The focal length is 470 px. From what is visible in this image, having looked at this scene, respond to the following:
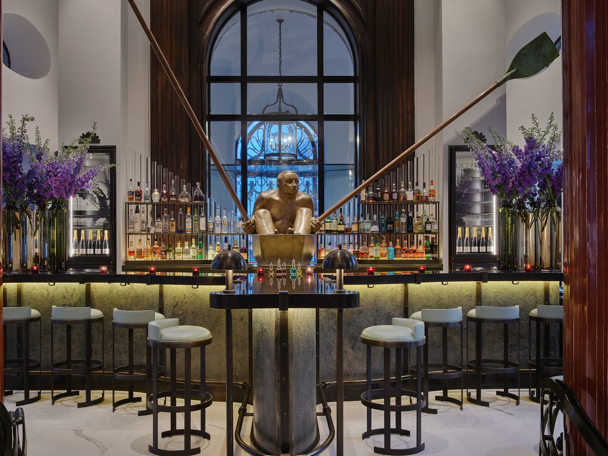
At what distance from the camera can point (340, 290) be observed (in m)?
2.52

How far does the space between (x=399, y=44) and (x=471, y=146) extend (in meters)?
2.22

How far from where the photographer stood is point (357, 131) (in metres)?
7.34

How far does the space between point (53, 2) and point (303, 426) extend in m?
6.62

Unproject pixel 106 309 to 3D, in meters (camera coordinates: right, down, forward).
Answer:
(-1.91, 0.79, 4.49)

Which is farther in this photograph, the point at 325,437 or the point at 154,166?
the point at 154,166

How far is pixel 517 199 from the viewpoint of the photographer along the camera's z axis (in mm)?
4868

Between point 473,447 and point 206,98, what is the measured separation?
19.3 feet

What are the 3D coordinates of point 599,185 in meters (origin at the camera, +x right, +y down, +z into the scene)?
(1.03, -0.15, 1.70)

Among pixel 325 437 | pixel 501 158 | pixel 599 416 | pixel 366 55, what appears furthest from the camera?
pixel 366 55

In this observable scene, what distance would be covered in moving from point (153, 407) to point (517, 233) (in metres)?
3.86

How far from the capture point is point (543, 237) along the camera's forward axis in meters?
5.10

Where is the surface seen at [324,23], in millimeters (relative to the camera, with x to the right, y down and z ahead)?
(339, -3403, 7912)

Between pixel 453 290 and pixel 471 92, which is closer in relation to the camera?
pixel 453 290

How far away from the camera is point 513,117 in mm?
6575

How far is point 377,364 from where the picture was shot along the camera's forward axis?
4260 millimetres

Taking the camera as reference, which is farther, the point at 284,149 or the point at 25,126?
the point at 284,149

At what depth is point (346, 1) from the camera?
7.04 metres

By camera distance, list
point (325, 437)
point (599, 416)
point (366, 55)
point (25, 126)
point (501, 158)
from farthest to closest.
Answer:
point (366, 55)
point (25, 126)
point (501, 158)
point (325, 437)
point (599, 416)

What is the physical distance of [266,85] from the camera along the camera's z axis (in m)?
7.76

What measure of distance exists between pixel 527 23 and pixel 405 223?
3.32 m

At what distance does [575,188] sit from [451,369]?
115 inches

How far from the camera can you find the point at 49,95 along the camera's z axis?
6.24 m
